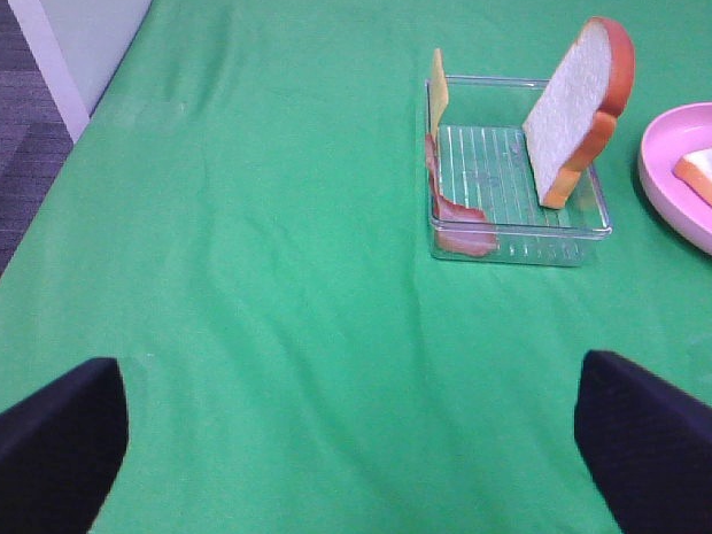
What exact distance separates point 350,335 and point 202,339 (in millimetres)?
107

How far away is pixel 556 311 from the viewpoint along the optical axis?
17.11 inches

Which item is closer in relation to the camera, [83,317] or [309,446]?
[309,446]

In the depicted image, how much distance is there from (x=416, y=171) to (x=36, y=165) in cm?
148.8

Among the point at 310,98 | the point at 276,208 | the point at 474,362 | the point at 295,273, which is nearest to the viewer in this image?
the point at 474,362

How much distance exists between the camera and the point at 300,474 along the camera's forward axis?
0.356 metres

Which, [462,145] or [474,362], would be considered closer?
[474,362]

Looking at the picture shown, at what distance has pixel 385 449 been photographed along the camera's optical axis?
1.203ft

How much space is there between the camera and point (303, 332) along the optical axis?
417 mm

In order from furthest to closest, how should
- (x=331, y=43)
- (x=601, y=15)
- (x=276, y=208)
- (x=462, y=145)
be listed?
1. (x=601, y=15)
2. (x=331, y=43)
3. (x=462, y=145)
4. (x=276, y=208)

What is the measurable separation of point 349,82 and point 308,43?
91 mm

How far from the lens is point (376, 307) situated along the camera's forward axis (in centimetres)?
43.3

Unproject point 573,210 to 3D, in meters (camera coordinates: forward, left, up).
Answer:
(0.492, -0.188, 0.049)

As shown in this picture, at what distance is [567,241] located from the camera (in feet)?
1.490

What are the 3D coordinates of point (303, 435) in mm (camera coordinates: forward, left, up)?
(371, 34, -109)

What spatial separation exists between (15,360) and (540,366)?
0.367 m

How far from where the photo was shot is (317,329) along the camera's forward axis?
0.419m

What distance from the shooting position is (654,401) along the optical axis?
9.7 centimetres

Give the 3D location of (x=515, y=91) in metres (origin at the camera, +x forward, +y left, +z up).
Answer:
(0.541, -0.152, 0.168)

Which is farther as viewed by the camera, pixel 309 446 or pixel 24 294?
pixel 24 294

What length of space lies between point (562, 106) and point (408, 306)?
219mm

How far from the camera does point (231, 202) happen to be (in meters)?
0.496

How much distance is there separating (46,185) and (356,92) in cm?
131.4
